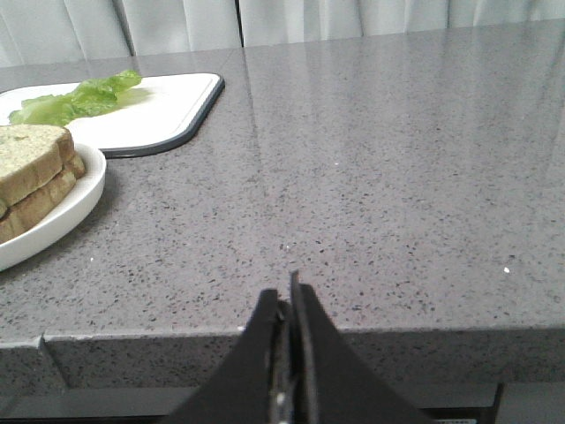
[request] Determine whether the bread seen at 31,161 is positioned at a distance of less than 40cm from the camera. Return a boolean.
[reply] True
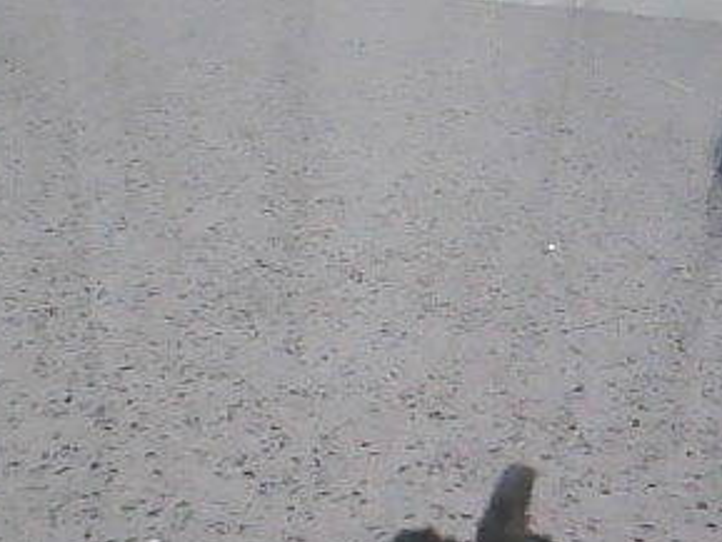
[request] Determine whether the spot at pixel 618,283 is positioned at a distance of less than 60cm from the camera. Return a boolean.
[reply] True
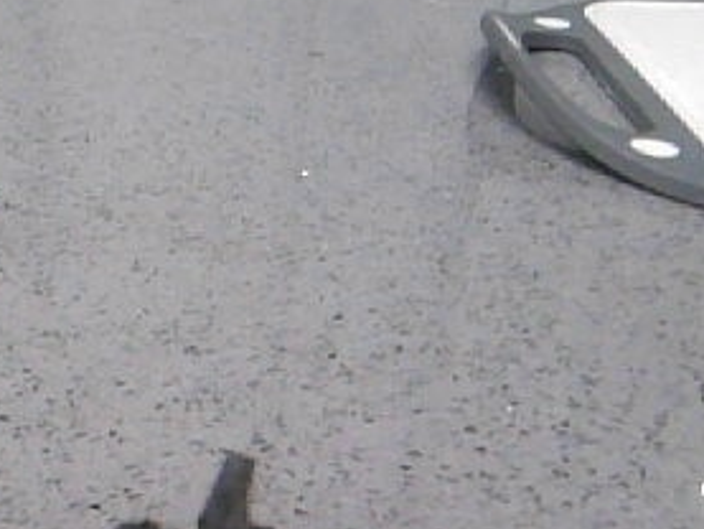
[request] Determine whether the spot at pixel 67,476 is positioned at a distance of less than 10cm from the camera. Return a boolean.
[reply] False
